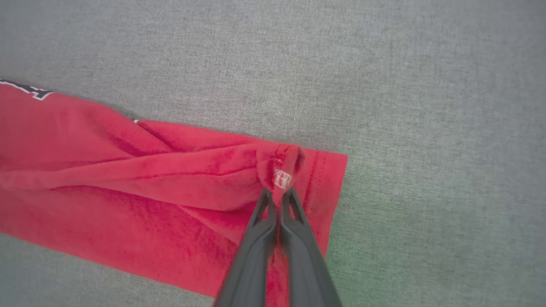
**Tell me the distance from the viewpoint to the spot at pixel 362,26. No need to be exact.**
Roughly 0.16 m.

**From where this photo was taken, how far away is the spot at pixel 82,141? No need to be exact.**
0.14 m or so.

**how far the spot at pixel 82,141 from the spot at pixel 426,247
No need to be exact.**
It's about 0.23 m.

